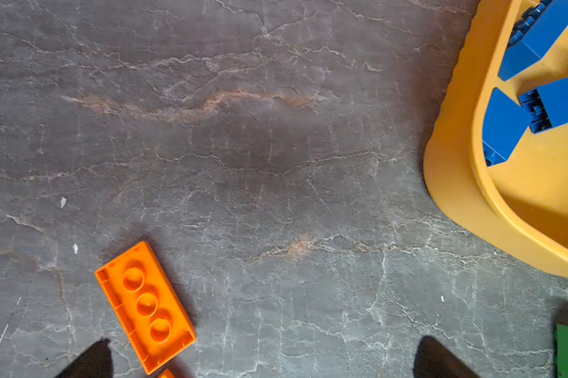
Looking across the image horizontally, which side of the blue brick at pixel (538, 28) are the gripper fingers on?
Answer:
left
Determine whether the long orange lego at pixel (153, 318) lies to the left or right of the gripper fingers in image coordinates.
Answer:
left
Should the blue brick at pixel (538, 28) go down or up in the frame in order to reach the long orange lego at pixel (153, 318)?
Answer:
down
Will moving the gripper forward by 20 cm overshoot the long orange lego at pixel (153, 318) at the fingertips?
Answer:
yes
